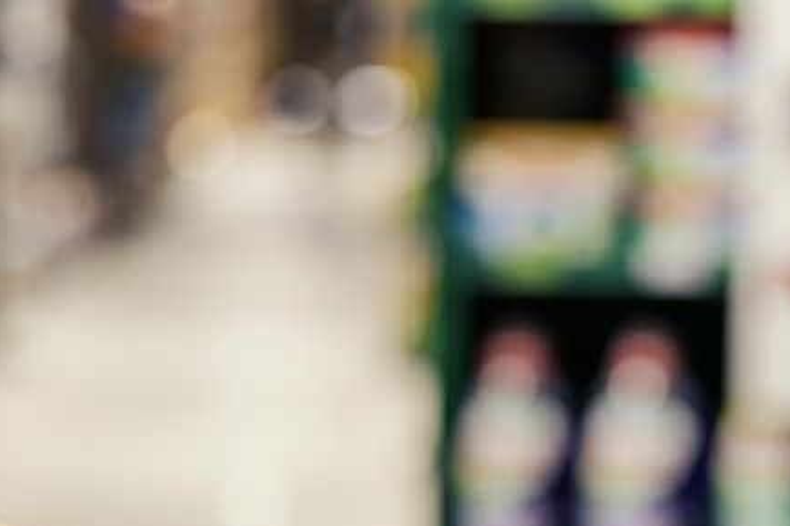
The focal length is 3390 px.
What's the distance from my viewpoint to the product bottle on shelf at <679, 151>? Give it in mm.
Approximately 3419 millimetres.

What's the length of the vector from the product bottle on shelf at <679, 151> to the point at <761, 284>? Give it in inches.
Around 6.6 inches, point to point.

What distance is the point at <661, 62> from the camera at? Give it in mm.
It's 3418 millimetres away.

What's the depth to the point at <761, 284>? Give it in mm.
The point at <761, 284> sits about 3373 millimetres away.

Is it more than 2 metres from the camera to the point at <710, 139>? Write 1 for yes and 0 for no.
1

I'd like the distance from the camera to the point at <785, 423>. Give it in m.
That's 3.443 metres.

